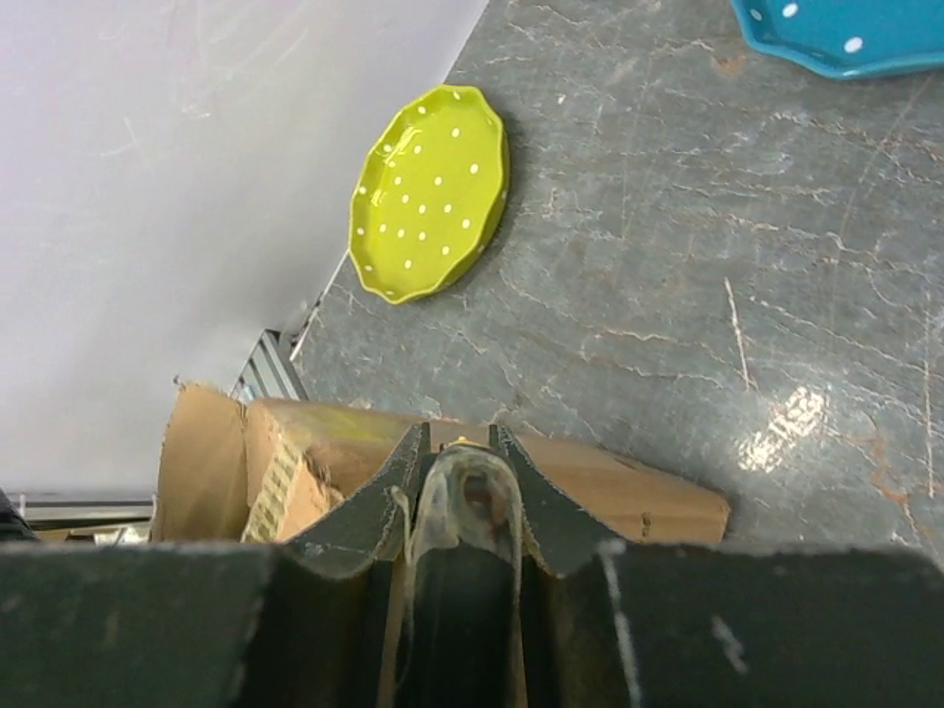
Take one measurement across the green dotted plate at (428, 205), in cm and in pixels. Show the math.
Actual span ≈ 19.0 cm
Opposite edges: (380, 295), (481, 93)
Apparent span = √((481 − 380)² + (295 − 93)²) = 226 px
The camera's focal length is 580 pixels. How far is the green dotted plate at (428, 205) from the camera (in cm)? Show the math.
Depth = focal length × actual span ÷ apparent span = 580 × 19.0 ÷ 226 = 48.8 cm
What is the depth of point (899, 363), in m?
0.268
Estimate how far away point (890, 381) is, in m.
0.269
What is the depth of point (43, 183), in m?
0.493
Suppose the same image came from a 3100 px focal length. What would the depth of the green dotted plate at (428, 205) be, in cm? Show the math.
Depth = focal length × actual span ÷ apparent span = 3100 × 19.0 ÷ 226 = 260.6 cm
